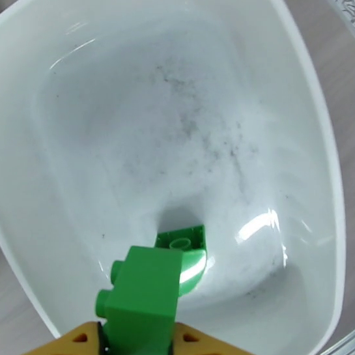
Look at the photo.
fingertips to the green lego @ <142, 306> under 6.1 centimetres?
Yes
